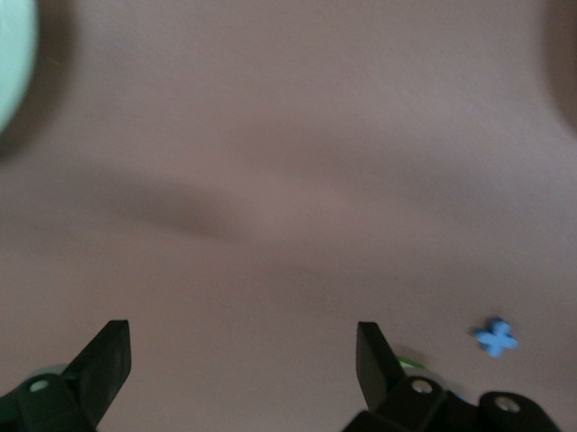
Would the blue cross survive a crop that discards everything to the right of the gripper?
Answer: no
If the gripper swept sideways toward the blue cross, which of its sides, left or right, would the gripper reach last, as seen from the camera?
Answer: right
